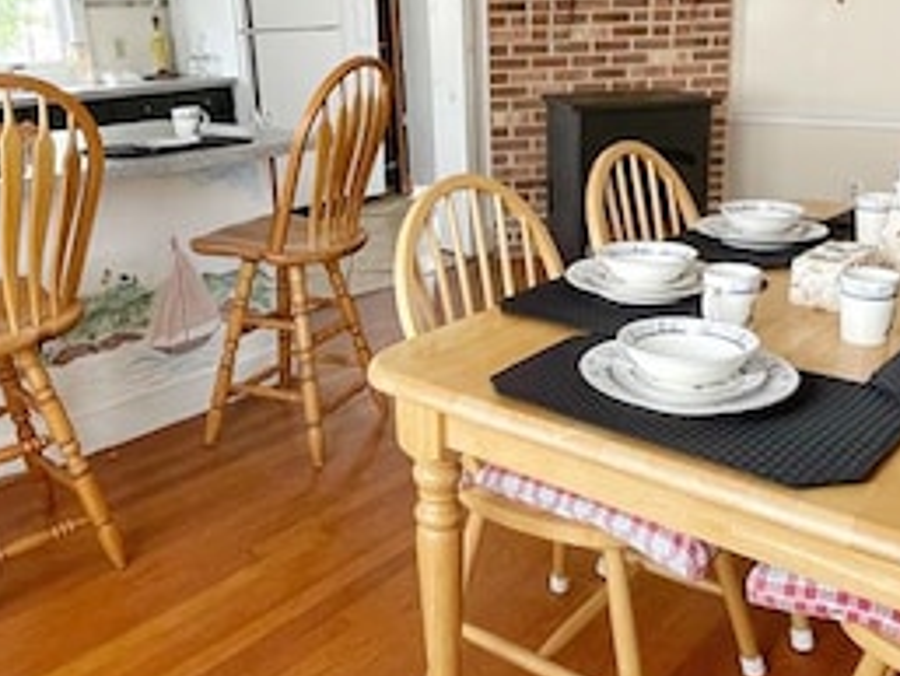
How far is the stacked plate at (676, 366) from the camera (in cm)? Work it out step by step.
Edges: (577, 369), (799, 370)
True size ≈ 26.3 cm
Size in the image = √((799 − 577)² + (370 − 369)²) = 222 px
Focal length ≈ 910 px
Depth = focal length × true size ÷ size in the image = 910 × 26.3 ÷ 222 = 107.8 cm
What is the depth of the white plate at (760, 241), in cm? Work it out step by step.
Edges: (693, 230), (827, 236)
True size ≈ 26.3 cm
Size in the image = √((827 − 693)² + (236 − 230)²) = 134 px
Depth = focal length × true size ÷ size in the image = 910 × 26.3 ÷ 134 = 178.6 cm
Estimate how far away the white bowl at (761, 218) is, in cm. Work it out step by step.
Edges: (719, 216), (805, 217)
True size ≈ 17.1 cm
Size in the image = √((805 − 719)² + (217 − 216)²) = 86 px
Depth = focal length × true size ÷ size in the image = 910 × 17.1 ÷ 86 = 180.9 cm
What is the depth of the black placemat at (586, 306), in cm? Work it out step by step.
Edges: (518, 291), (695, 312)
True size ≈ 27.6 cm
Size in the image = √((695 − 518)² + (312 − 291)²) = 178 px
Depth = focal length × true size ÷ size in the image = 910 × 27.6 ÷ 178 = 141.1 cm
